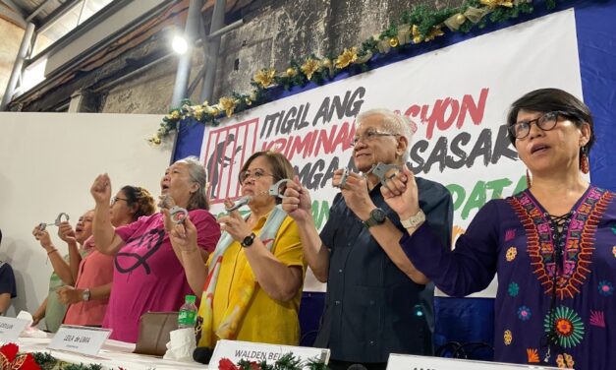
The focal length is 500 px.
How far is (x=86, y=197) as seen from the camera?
373 centimetres

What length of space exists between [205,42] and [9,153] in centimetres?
186

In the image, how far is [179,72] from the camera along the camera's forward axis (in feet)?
13.9

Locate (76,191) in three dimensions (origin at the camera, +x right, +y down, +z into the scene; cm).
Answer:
(-175, 5, 376)

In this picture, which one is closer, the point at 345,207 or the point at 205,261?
the point at 345,207

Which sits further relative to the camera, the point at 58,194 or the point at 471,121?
the point at 58,194

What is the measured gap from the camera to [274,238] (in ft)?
5.20

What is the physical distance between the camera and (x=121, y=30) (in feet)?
18.8

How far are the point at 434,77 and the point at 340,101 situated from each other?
0.52 meters

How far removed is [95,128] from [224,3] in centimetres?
165

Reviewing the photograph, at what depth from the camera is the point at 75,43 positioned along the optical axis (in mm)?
6668

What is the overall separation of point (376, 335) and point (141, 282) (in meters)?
1.01

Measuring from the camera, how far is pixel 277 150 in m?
2.70

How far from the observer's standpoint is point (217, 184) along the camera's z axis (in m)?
3.04

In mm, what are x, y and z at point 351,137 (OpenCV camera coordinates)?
(202, -223, 2330)

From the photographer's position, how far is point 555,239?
1.05m

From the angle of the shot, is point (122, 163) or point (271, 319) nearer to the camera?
point (271, 319)

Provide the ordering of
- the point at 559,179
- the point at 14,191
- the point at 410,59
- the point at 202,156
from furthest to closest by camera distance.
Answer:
the point at 14,191
the point at 202,156
the point at 410,59
the point at 559,179

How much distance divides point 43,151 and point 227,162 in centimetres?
183

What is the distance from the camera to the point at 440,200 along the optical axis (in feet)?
4.49

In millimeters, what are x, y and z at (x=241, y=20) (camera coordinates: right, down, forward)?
(-582, -1435, 4348)

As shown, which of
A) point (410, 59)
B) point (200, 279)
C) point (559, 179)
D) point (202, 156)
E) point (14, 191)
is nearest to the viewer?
point (559, 179)

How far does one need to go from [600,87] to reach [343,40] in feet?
7.17
